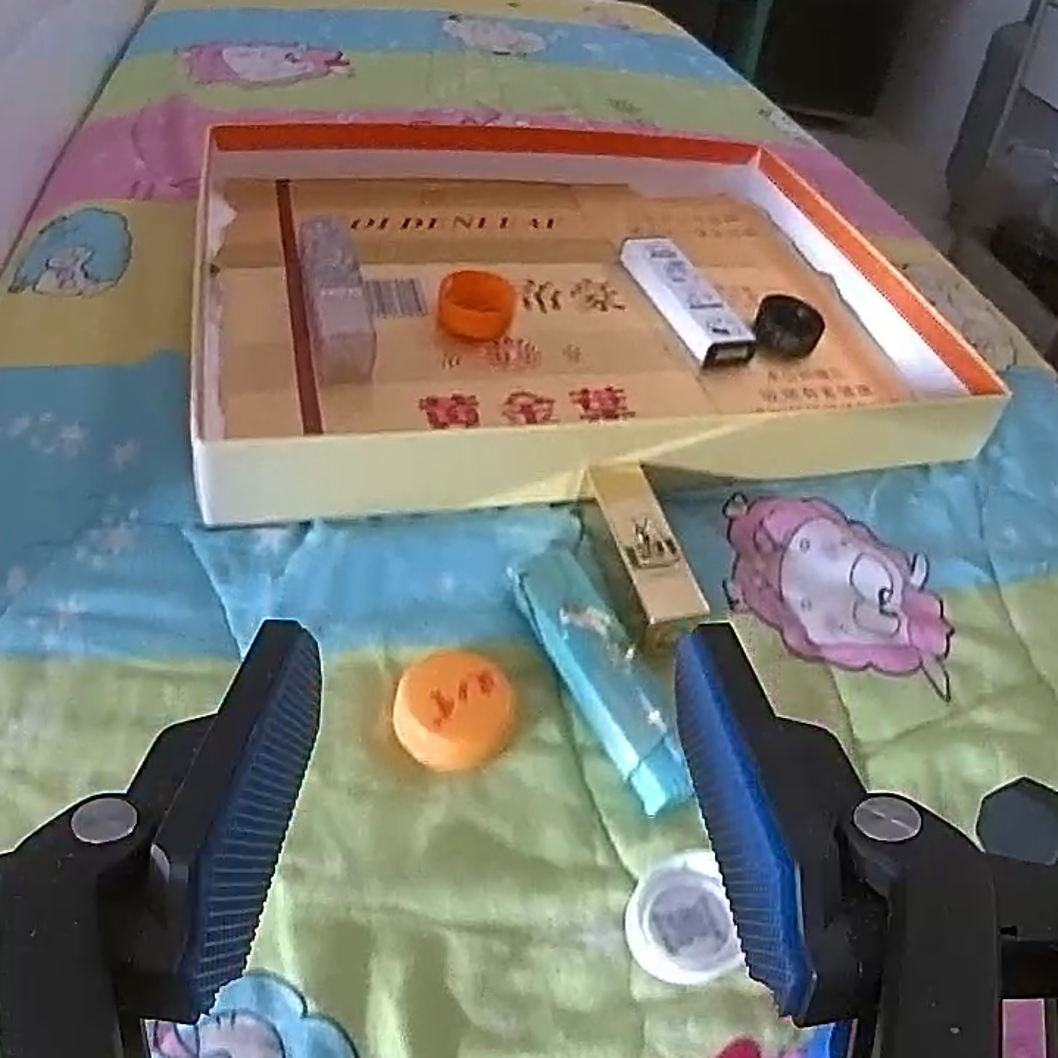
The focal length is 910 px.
<question>Is the orange cap at (451, 711) thinner than 5 cm across?</question>
<answer>Yes.</answer>
<question>In the picture, would the white round lid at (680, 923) be moved right or left to get to the orange cap at (451, 711)?</question>
<answer>left</answer>
<question>Please say whether the white round lid appears left or right of the orange-rimmed cardboard tray at (443, 386) in the photo.</question>
<answer>right</answer>
<question>quick one: in the image, would the white round lid go down or up to get to the orange cap at (451, 711)?</question>
<answer>up</answer>
<question>To get to the white round lid, what vertical direction in the photo does the orange-rimmed cardboard tray at (443, 386) need to move in?</question>
<answer>down</answer>
<question>Thinking about the white round lid, would the orange-rimmed cardboard tray at (443, 386) need to go farther away from the camera or closer to the camera to end up in the same spot?</question>
<answer>closer</answer>
<question>Against the orange-rimmed cardboard tray at (443, 386), is the orange cap at (451, 711) nearer to or farther from the camera? Reply closer or farther.</question>
<answer>closer</answer>
